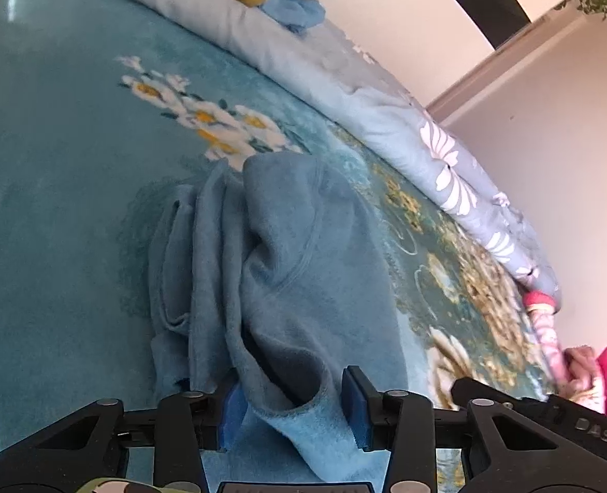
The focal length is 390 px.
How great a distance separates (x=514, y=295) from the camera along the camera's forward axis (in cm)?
86.4

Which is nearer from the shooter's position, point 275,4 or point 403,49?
point 275,4

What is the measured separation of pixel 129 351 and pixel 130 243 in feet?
0.225

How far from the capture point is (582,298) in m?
1.799

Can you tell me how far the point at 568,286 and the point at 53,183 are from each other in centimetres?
243.2

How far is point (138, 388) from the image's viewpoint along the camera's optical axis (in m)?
0.159

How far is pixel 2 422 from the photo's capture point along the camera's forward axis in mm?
105

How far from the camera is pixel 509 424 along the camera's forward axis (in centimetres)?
7.8

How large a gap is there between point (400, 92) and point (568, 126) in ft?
6.301

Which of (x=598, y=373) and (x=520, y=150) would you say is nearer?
(x=598, y=373)

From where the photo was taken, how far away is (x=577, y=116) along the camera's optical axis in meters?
2.249

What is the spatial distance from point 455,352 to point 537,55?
363.5 centimetres

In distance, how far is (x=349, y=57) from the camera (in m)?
0.924

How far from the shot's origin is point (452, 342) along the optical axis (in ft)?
1.411

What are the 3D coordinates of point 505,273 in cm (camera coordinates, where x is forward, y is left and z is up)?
(91.8, -52.9, -6.0)

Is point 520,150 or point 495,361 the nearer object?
point 495,361

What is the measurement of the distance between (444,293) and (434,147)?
1.353ft

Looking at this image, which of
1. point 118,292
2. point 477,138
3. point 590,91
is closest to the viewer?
point 118,292

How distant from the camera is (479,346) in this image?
0.486m

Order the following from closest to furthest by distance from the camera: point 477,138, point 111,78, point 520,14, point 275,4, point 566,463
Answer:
1. point 566,463
2. point 111,78
3. point 275,4
4. point 520,14
5. point 477,138

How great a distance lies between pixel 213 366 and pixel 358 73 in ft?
2.711

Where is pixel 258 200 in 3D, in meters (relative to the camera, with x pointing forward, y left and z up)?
(0.209, 0.024, 0.025)

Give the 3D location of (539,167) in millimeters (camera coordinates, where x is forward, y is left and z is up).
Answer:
(2395, -1701, 620)
